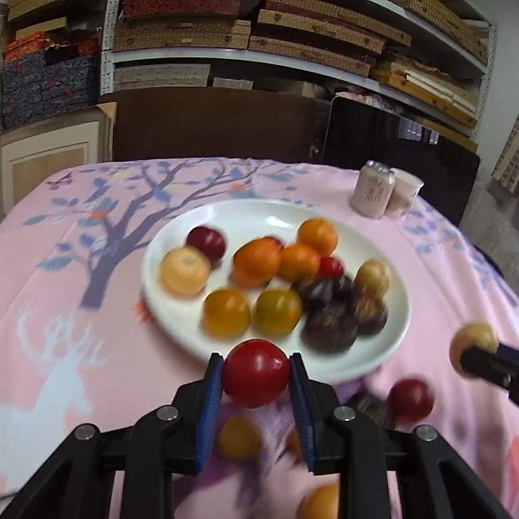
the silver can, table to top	0.083 m
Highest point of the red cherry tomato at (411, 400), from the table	0.034 m
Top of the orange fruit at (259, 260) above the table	0.047 m
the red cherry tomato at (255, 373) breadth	0.029 m
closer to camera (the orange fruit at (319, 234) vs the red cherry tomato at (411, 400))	the red cherry tomato
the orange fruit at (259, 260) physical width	0.042 m
